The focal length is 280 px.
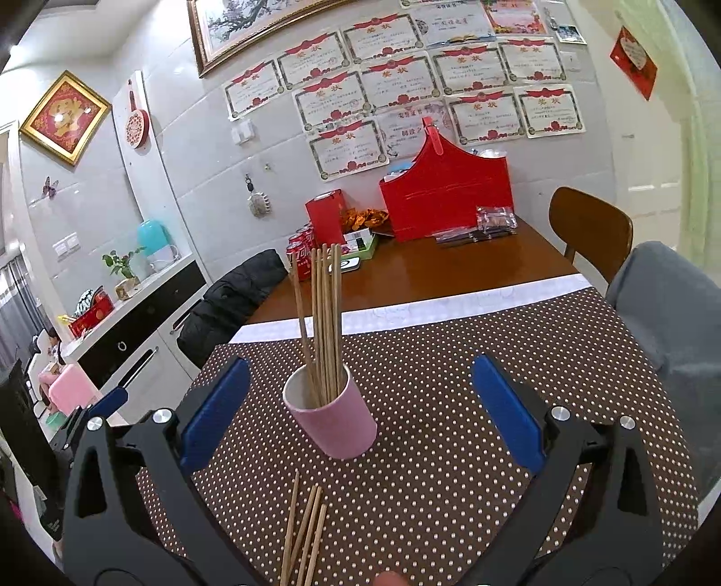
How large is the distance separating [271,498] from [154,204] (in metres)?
1.579

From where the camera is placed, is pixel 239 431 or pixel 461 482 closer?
pixel 461 482

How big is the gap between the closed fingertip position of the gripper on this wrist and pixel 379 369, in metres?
0.313

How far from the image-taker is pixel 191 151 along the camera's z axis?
1.062 m

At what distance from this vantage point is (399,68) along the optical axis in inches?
30.95

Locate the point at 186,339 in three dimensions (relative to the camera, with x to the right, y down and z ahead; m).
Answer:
(-0.476, 0.167, 0.635)

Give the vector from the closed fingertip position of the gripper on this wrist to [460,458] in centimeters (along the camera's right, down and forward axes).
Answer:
(10.9, 16.4, 11.8)

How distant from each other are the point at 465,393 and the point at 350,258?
0.599m

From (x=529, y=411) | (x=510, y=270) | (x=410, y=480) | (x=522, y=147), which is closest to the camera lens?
(x=529, y=411)

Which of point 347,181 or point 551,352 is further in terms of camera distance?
point 347,181

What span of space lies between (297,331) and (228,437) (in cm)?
28.2

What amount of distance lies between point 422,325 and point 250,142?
102.1cm

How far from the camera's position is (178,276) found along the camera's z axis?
119.5 centimetres

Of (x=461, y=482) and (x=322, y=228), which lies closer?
(x=461, y=482)

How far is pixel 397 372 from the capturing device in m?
0.405

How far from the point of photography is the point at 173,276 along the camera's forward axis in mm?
1164

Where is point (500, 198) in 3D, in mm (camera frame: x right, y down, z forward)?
(433, -249, 765)

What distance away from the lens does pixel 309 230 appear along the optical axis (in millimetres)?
971

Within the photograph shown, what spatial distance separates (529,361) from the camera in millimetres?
326

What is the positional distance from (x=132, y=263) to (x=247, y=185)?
2.462 ft

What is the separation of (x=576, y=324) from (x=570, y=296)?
0.080 m

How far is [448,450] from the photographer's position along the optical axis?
10.36 inches

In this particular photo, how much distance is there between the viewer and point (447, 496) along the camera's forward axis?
0.692ft

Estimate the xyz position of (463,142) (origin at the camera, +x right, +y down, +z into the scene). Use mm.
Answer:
(369, -493, 877)

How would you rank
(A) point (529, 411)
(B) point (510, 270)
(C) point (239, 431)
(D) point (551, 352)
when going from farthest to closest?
(B) point (510, 270), (C) point (239, 431), (D) point (551, 352), (A) point (529, 411)

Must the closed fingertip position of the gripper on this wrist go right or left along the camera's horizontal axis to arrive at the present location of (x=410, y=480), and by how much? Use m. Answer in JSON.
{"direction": "right", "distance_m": 0.052}

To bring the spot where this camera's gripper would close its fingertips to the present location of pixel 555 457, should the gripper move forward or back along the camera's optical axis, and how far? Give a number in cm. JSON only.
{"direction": "back", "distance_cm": 8.3}
